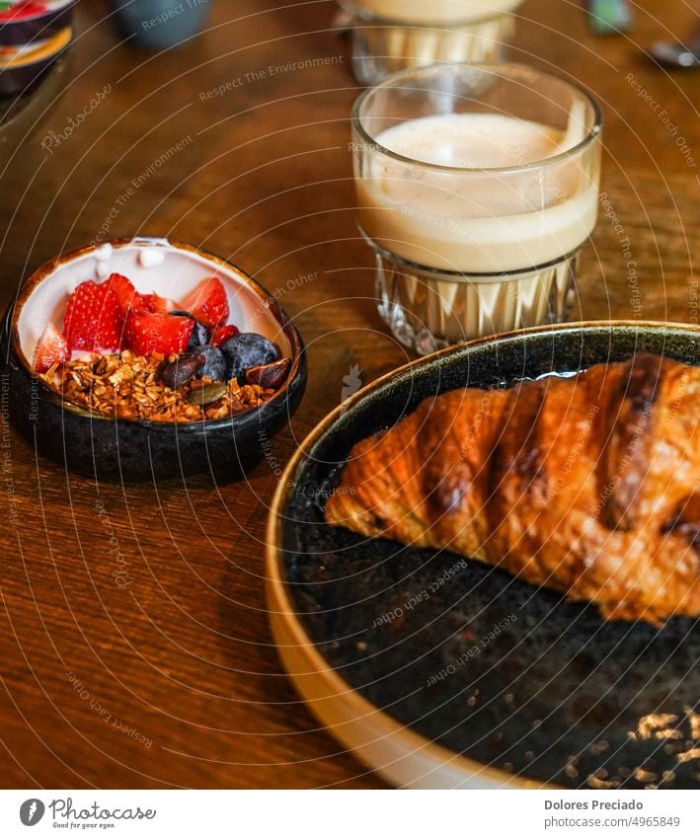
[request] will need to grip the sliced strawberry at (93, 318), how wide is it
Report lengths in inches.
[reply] 0.9 in
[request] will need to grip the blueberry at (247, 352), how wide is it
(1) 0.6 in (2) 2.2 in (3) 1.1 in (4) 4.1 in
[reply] (1) 0.6 in
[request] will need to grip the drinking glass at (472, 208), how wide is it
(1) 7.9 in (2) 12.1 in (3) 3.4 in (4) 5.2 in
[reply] (3) 3.4 in
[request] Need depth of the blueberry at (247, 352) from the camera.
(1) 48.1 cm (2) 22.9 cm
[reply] (1) 48.1 cm
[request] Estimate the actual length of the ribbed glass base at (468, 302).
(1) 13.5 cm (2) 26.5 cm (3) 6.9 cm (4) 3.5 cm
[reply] (3) 6.9 cm
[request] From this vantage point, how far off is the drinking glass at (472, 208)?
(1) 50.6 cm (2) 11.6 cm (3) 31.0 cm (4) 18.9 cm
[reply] (1) 50.6 cm
